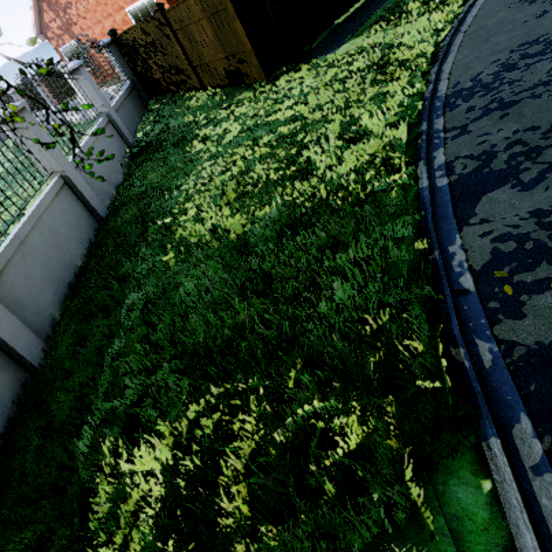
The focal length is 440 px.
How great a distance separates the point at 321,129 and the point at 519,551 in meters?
6.12

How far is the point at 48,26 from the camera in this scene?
19.4 meters

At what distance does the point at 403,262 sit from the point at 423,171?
4.77ft

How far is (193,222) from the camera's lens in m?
6.57

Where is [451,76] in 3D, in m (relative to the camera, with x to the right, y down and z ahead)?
(2.80, -3.22, 6.76)

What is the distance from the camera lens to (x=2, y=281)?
18.8ft

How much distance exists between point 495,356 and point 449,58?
6.11 meters

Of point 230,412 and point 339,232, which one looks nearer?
point 230,412

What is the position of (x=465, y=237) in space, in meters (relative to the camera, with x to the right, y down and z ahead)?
(1.79, -0.39, 4.16)

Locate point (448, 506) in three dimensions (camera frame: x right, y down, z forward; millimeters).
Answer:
(1012, 1331, 2735)

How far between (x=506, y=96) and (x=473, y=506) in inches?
198

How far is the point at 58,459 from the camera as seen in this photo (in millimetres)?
4273

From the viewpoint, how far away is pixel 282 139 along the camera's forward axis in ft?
24.9

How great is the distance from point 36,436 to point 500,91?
6969 millimetres

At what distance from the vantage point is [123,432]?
434 centimetres

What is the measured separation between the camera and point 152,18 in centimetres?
1126

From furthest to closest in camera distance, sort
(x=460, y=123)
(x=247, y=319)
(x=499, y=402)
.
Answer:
(x=460, y=123) → (x=247, y=319) → (x=499, y=402)

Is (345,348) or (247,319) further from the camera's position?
(247,319)

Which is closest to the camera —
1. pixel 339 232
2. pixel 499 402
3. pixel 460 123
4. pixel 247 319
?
pixel 499 402

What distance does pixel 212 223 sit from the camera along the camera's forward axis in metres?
6.67

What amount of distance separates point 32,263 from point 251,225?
132 inches

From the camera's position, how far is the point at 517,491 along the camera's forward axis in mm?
2574

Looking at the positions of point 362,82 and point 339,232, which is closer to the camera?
point 339,232
